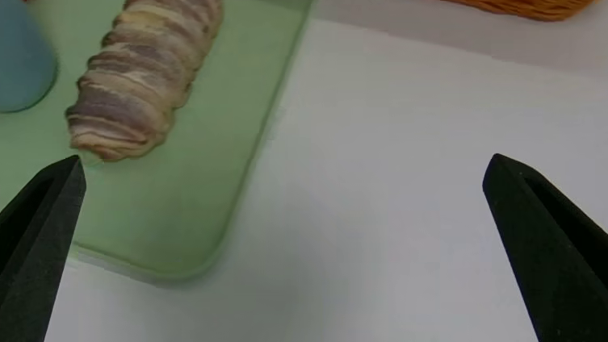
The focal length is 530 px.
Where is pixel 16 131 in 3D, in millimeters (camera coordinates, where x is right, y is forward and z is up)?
(-204, 351, 29)

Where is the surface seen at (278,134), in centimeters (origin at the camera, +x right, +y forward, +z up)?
(-1.8, 35.6, 2.5)

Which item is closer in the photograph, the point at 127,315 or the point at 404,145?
the point at 127,315

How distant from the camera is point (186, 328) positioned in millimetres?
300

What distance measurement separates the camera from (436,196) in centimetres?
34.0

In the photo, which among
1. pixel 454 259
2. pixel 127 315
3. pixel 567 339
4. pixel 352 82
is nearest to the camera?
pixel 567 339

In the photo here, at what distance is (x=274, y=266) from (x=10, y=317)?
0.809ft

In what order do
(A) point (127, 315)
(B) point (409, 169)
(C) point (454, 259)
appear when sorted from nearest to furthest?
(A) point (127, 315) < (C) point (454, 259) < (B) point (409, 169)

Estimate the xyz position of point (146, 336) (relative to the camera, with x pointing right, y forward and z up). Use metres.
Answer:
(-0.093, 0.297, -0.098)

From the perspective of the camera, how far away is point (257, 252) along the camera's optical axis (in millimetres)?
321

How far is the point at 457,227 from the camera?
33.1cm

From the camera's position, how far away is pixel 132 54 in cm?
32.7

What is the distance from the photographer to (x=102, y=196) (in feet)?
1.089

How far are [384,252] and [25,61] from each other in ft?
0.857

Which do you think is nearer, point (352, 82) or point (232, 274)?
point (232, 274)

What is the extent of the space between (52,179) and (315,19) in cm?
32.1

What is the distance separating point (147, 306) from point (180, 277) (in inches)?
1.05

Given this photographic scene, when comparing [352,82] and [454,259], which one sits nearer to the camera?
[454,259]

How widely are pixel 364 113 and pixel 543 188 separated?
25.7 cm

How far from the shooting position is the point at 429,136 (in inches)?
14.08

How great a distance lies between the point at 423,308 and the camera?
31.0 cm

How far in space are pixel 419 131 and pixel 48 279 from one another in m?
0.297

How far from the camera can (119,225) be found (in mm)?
324
